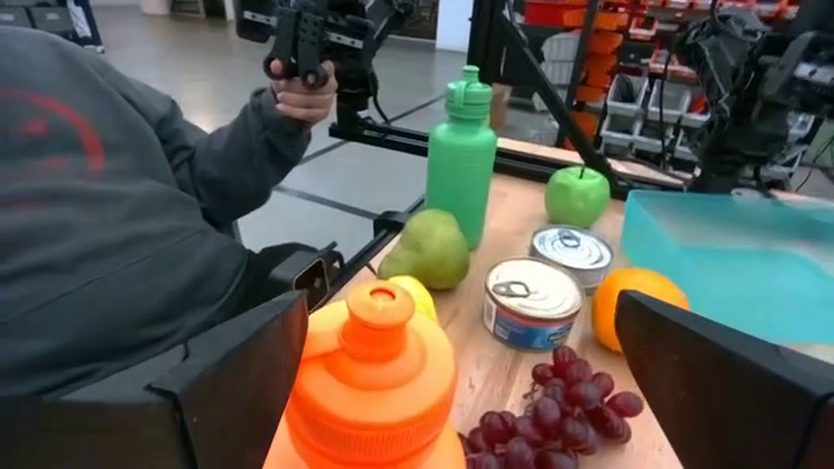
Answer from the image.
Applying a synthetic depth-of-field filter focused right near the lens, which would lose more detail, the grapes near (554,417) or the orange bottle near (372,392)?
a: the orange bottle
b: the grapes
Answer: b
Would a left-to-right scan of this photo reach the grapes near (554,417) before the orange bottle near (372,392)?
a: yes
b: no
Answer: b
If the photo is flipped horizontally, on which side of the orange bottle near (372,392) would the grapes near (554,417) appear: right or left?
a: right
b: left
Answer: b
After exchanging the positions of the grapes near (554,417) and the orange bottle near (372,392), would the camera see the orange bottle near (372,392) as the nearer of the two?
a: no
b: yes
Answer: a
